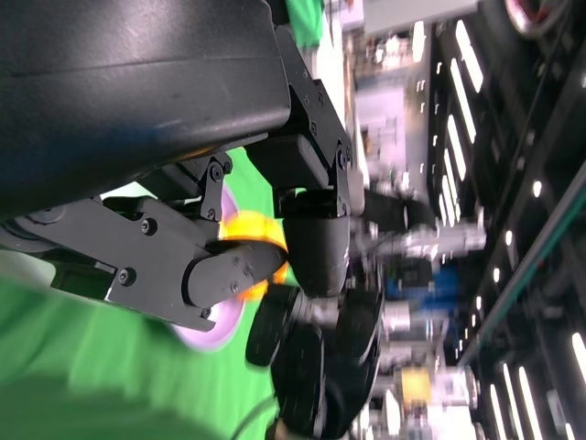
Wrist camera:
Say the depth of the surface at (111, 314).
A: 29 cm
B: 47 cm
A
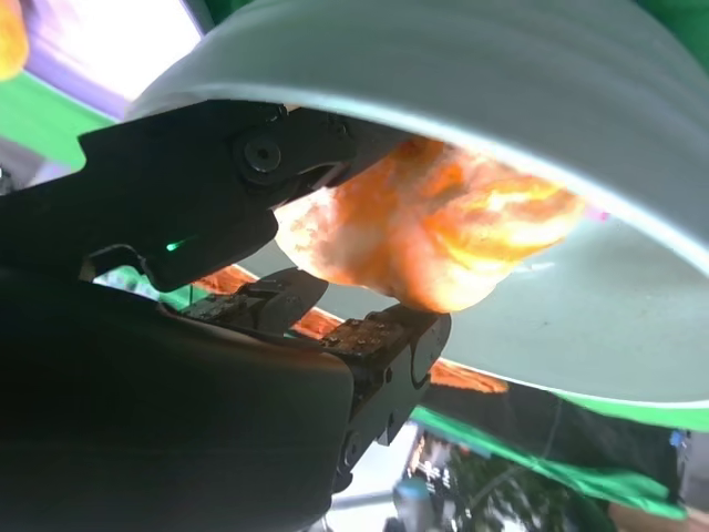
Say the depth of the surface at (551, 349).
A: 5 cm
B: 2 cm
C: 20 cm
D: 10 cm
C
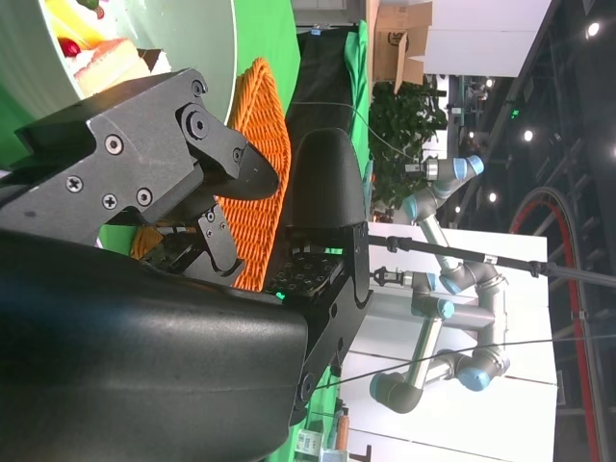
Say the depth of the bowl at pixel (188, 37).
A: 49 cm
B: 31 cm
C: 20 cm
B
